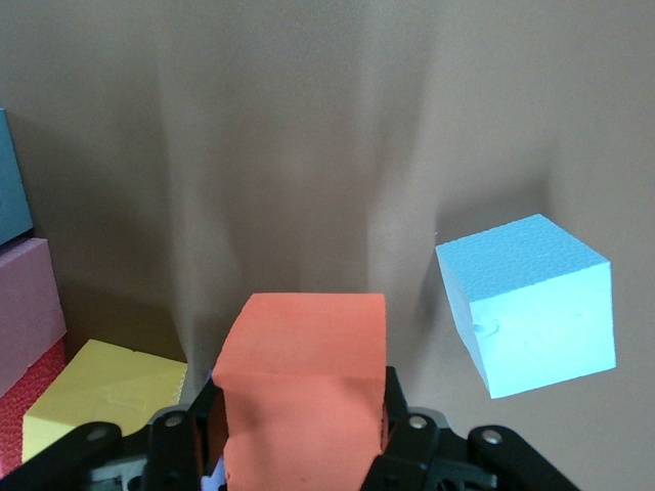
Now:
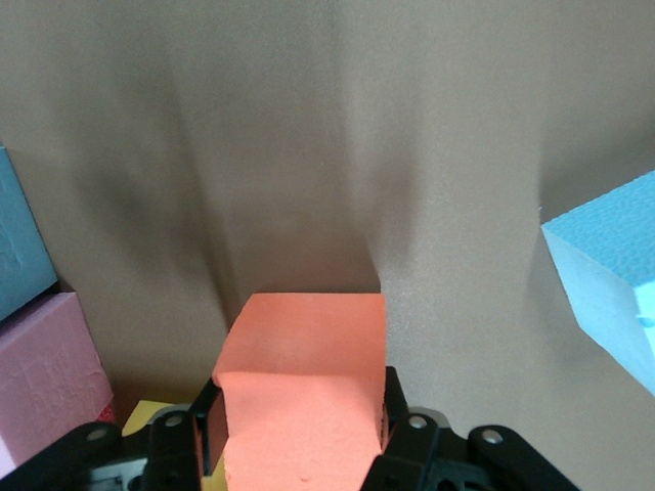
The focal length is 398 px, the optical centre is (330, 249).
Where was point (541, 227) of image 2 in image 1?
[435, 248]
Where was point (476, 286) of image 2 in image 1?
[380, 286]
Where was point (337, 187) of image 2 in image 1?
[279, 190]
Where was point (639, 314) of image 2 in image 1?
[473, 322]
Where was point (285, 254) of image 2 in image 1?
[230, 236]
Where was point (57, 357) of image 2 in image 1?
[25, 291]
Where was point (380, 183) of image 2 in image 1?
[314, 193]
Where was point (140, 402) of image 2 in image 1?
[91, 340]
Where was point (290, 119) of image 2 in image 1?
[249, 131]
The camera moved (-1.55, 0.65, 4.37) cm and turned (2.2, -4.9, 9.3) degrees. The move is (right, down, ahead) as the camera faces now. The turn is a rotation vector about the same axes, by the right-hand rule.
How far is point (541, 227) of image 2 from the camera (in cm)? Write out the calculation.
In image 1: (435, 248)
Lens distortion: small
With the camera's turn undone = (435, 248) rotated by (-2.2, 4.9, -9.3) degrees = (472, 243)
Parallax in x = 472 − 541 = -69 px
Pixels from centre = 472 − 330 = 142 px
Depth = (focal length × move right − pixels from centre × move ahead) / parallax = (398 × (-1.55) − 142 × 4.37) / (-69) = (-616.9 − 620.54) / (-69) = -1237.44 / (-69) = 17.9 cm
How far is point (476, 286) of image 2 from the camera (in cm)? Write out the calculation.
In image 1: (380, 286)
Lens distortion: small
With the camera's turn undone = (380, 286) rotated by (-2.2, 4.9, -9.3) degrees = (422, 291)
Parallax in x = 422 − 476 = -54 px
Pixels from centre = 422 − 330 = 92 px
Depth = (focal length × move right − pixels from centre × move ahead) / parallax = (398 × (-1.55) − 92 × 4.37) / (-54) = (-616.9 − 402.04) / (-54) = -1018.94 / (-54) = 18.9 cm
